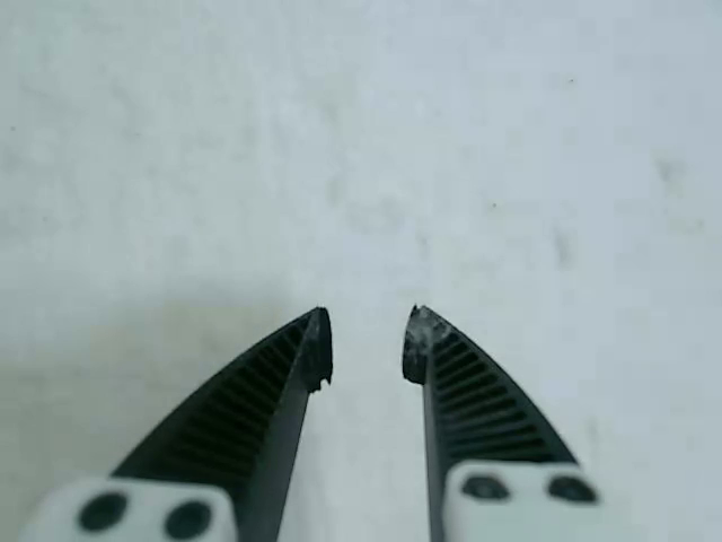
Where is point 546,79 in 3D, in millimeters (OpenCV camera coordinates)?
(81, -90, 238)

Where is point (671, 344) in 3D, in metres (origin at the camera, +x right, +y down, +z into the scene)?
(0.133, 0.033, 0.227)

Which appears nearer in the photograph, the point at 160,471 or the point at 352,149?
the point at 160,471

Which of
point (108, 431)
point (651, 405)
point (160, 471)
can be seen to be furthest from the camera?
point (651, 405)

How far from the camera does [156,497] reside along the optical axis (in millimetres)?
83

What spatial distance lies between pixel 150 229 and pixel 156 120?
0.04 metres

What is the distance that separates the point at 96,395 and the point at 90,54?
113 mm

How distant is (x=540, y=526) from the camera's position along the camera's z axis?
7.6 centimetres

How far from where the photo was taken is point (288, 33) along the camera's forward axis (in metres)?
0.20

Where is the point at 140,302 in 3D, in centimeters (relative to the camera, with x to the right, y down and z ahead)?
(-7.3, 1.0, 16.0)

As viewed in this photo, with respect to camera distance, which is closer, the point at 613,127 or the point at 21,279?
the point at 21,279

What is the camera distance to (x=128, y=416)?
152 mm

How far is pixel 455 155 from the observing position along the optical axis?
20.9cm

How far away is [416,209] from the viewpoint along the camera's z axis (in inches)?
7.80

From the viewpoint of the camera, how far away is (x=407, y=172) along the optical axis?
0.656ft

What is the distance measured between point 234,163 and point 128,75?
0.05 metres

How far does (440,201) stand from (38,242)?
0.14 m

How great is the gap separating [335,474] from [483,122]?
0.499ft

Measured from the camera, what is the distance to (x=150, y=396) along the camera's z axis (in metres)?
0.15

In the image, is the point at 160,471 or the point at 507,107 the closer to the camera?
the point at 160,471

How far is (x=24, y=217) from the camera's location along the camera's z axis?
154 millimetres

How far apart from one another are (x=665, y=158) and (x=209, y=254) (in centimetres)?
22.3

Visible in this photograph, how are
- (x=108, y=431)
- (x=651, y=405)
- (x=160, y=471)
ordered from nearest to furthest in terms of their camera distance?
(x=160, y=471), (x=108, y=431), (x=651, y=405)
